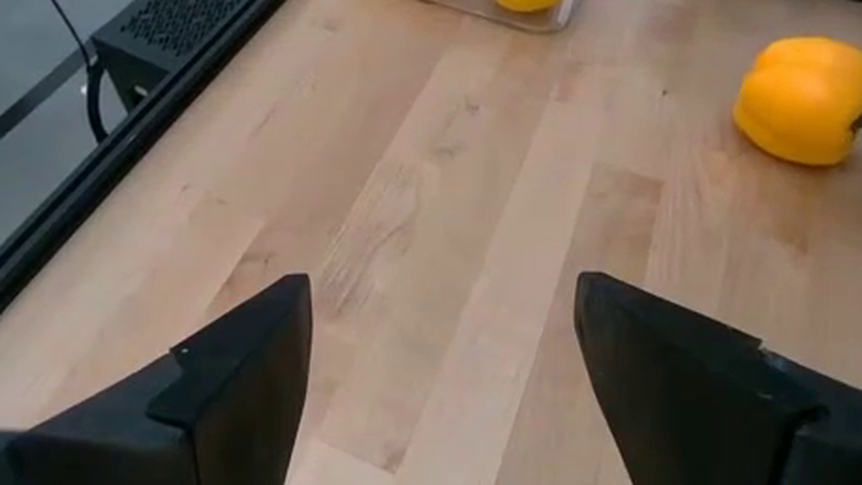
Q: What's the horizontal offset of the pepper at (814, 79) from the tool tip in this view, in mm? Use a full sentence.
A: The lateral move that lines the hand up with the pepper at (814, 79) is 265 mm right.
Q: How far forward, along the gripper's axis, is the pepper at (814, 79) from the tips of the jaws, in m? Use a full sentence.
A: In the pointing direction, the distance still to close between the jaws and the pepper at (814, 79) is 0.298 m.
